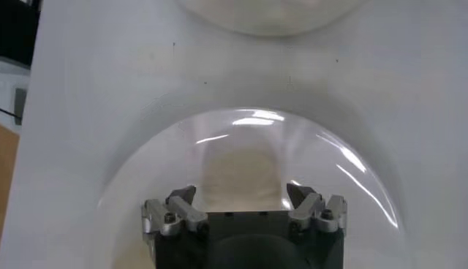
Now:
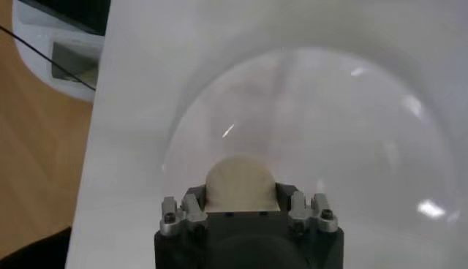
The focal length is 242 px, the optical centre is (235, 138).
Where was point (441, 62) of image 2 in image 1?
[380, 109]
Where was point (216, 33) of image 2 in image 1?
[146, 93]
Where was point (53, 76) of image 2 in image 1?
[15, 123]
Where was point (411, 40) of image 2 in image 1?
[347, 89]
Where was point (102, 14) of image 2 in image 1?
hidden
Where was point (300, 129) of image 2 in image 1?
[238, 191]
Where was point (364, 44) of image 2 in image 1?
[300, 95]
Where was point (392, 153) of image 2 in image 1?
hidden
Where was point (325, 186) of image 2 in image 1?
hidden
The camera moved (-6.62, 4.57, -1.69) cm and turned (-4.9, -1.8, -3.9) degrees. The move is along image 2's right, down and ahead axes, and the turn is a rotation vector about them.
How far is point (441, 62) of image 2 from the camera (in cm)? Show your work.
Match in image 1: (380, 109)
Lens distortion: small
With the camera's turn undone = (380, 109) rotated by (4.9, 1.8, 3.9) degrees = (395, 98)
Shift in x = 395 - 441 = -46 px
Pixels from centre = 395 - 235 = 160 px
Depth = (focal length * move right - pixels from centre * move ahead) / shift = (242 * (-6.62) - 160 * (-1.69)) / (-46) = (-1602.04 - (-270.4)) / (-46) = -1331.64 / (-46) = 28.9 cm
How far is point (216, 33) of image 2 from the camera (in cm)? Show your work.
Match in image 1: (146, 93)
Lens distortion: small
With the camera's turn undone = (146, 93) rotated by (4.9, 1.8, 3.9) degrees = (157, 66)
Shift in x = 157 - 216 = -59 px
Pixels from centre = 157 - 235 = -78 px
Depth = (focal length * move right - pixels from centre * move ahead) / shift = (242 * (-6.62) - (-78) * (-1.69)) / (-59) = (-1602.04 - 131.82) / (-59) = -1733.86 / (-59) = 29.4 cm
